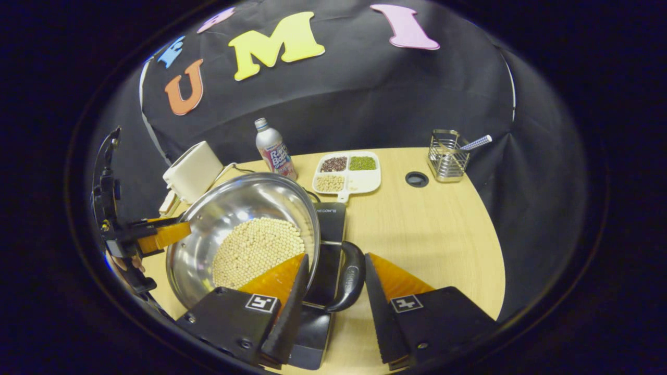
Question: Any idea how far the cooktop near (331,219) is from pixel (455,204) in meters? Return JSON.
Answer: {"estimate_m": 0.247}

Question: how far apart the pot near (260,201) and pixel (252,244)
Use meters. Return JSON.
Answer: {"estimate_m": 0.075}

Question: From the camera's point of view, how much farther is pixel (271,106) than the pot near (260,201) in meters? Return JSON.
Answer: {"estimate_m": 0.266}

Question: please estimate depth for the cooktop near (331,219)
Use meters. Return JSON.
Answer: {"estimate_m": 0.263}

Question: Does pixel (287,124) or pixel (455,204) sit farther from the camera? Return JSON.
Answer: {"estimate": "pixel (287,124)"}

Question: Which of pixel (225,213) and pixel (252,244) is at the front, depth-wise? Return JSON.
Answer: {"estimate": "pixel (252,244)"}

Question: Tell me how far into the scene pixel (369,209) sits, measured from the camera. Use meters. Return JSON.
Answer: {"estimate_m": 0.314}

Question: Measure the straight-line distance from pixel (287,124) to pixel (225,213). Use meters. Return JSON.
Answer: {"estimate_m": 0.462}

